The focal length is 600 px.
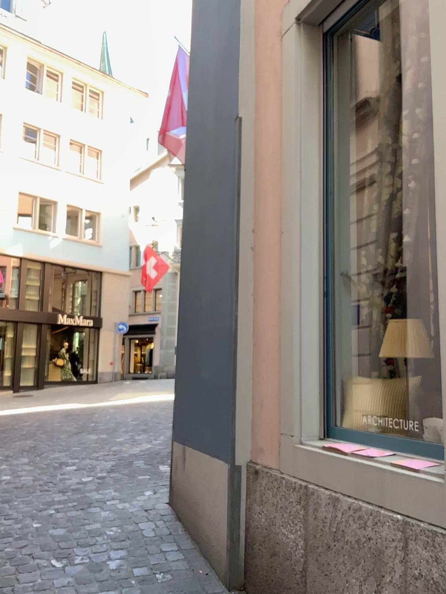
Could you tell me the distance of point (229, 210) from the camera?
3.37 m

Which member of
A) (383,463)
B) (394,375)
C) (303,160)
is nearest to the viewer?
(383,463)

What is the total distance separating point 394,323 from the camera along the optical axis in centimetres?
247

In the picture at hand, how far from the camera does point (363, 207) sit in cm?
296

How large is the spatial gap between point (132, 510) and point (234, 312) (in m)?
1.66

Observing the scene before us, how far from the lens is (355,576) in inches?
82.8

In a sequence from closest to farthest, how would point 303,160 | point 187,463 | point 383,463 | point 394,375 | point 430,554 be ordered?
point 430,554 < point 383,463 < point 394,375 < point 303,160 < point 187,463

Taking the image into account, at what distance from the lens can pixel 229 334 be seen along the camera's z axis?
10.6ft

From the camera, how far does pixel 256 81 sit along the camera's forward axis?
3.19 m

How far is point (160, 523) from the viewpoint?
3.70m

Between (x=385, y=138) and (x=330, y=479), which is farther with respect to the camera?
(x=385, y=138)

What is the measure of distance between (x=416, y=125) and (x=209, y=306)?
1.51m

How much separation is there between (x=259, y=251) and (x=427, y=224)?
84 cm

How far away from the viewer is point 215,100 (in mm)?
3684

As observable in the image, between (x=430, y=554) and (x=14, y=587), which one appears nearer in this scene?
(x=430, y=554)

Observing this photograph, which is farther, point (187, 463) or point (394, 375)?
point (187, 463)

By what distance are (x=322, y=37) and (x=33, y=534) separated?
3.16 meters

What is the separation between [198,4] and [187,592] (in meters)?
3.65

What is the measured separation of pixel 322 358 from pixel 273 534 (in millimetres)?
833

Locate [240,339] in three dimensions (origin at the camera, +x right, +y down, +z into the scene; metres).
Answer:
(0.09, 0.22, 3.09)

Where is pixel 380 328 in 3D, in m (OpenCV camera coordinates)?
(0.75, 0.15, 2.83)

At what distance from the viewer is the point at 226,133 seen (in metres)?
3.47

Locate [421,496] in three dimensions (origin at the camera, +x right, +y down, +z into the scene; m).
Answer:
(0.63, 0.63, 1.86)
